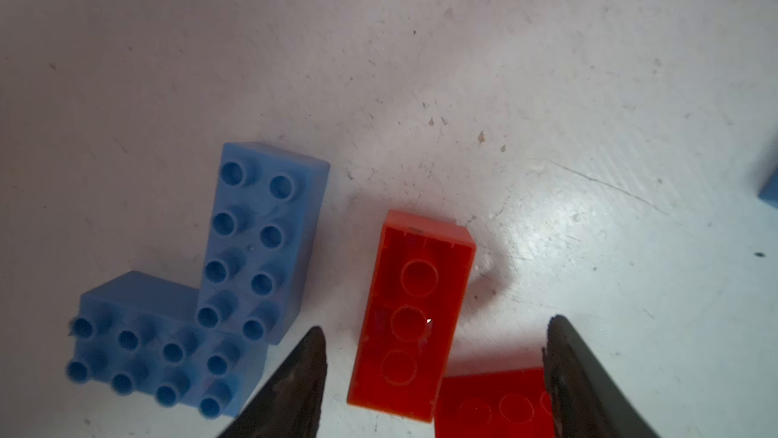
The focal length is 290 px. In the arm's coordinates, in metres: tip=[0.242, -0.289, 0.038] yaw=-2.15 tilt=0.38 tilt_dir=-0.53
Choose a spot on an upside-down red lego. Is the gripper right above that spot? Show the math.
Upside-down red lego: at (411, 312)
Where the gripper would land: (408, 332)
Gap right in the picture ≈ 0.000 m
Gap up in the picture ≈ 0.005 m
Picture right, in the arm's axes = (cos(yaw), sin(yaw)) = (cos(-2.15), sin(-2.15)) = (-0.547, -0.837)
Picture up, in the arm's axes = (-sin(yaw), cos(yaw)) = (0.837, -0.547)
Move = gap right × picture right + gap up × picture up = 0.000 × (-0.547, -0.837) + 0.005 × (0.837, -0.547) = (0.004, -0.003) m
Target = tip + move = (0.242, -0.289) + (0.004, -0.003) = (0.246, -0.292) m
Length of the move = √(0.004² + (-0.003)²) = 0.005 m
Lined up (within 0.02 m)? 0.005 < 0.02, so yes
